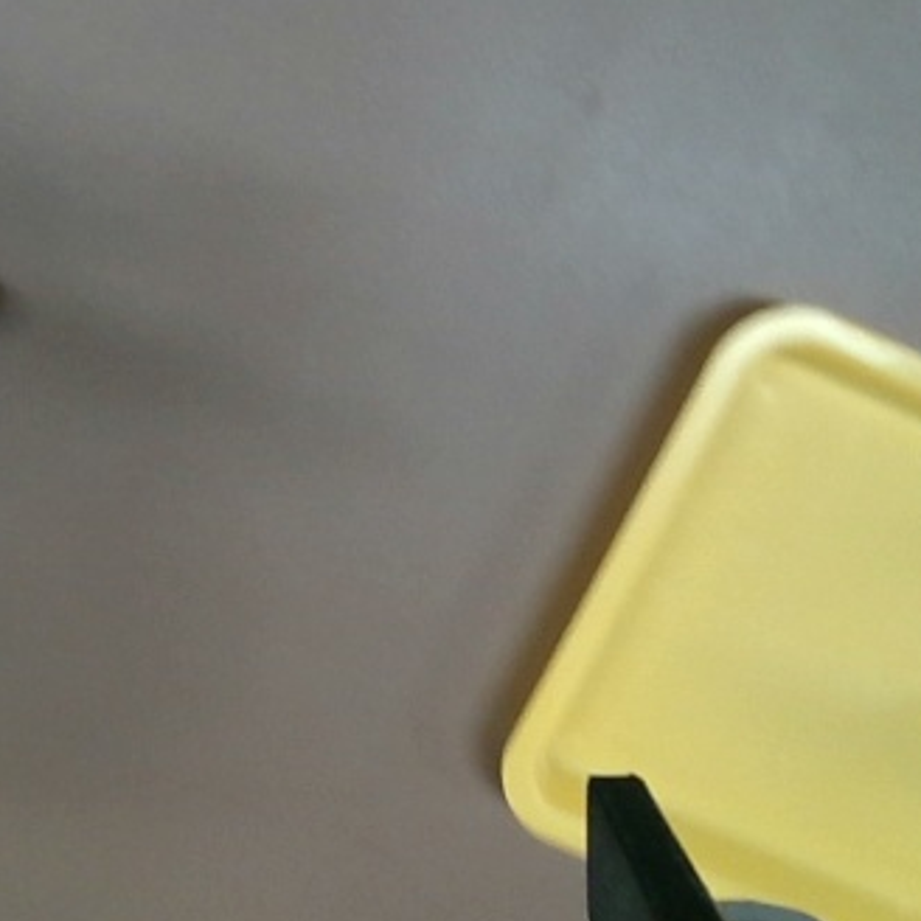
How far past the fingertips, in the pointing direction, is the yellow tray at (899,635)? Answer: 31.9 centimetres.
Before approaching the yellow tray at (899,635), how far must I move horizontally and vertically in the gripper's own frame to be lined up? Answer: 26.9 centimetres to the right; 8.4 centimetres down.
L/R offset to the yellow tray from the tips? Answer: 26.9 centimetres to the right.
